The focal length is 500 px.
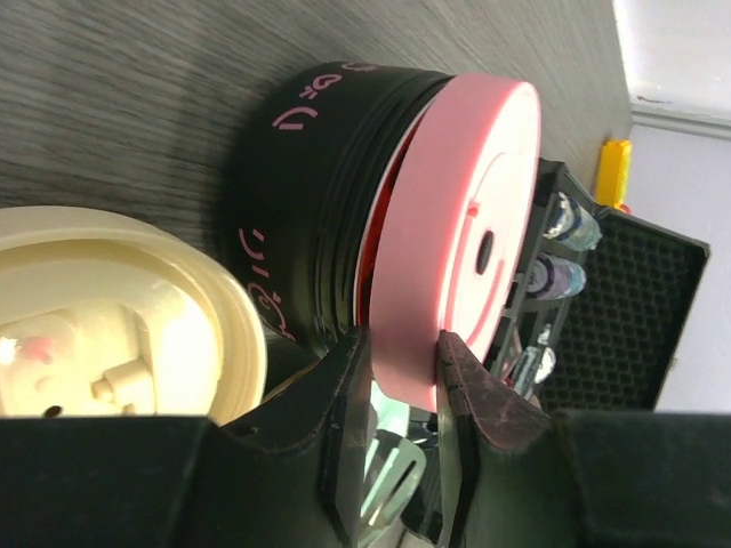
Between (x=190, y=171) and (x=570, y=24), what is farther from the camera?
(x=570, y=24)

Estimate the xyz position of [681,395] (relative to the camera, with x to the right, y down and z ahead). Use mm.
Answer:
(590, 228, 867)

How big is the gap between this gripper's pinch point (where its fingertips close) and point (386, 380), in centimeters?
1.5

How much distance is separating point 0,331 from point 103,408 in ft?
0.129

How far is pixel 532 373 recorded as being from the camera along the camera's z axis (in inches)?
18.21

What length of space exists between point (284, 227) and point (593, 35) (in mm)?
485

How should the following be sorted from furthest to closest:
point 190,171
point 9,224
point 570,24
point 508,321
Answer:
point 570,24 → point 508,321 → point 190,171 → point 9,224

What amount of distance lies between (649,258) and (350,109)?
1.897 ft

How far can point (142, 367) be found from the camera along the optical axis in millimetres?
155

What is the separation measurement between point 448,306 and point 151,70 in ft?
0.355

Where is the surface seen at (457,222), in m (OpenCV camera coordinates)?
(0.024, -0.013, 0.125)

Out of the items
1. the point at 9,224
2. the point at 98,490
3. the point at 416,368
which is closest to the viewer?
the point at 98,490

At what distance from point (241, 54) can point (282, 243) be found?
6.6cm

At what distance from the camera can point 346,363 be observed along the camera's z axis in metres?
0.111

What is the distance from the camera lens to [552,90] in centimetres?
43.7

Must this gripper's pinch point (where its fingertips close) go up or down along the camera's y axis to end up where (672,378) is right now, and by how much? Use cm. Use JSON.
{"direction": "down", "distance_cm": 17.8}

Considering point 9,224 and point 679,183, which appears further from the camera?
point 679,183

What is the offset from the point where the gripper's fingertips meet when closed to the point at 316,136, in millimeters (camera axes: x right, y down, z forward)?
(-25, -61, 4)

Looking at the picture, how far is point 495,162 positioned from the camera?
0.490 feet

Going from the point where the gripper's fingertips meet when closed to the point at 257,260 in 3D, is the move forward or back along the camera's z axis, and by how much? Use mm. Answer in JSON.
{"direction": "forward", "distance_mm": 20}

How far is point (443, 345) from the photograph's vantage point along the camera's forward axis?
125 millimetres

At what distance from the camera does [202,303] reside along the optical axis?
15.5 cm

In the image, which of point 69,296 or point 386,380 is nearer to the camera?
point 69,296

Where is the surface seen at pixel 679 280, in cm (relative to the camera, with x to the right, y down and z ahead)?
(41.2, 0.8, 61.2)

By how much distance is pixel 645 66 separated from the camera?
2.282 ft

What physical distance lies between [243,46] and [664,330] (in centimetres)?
65.3

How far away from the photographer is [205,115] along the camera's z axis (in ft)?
0.539
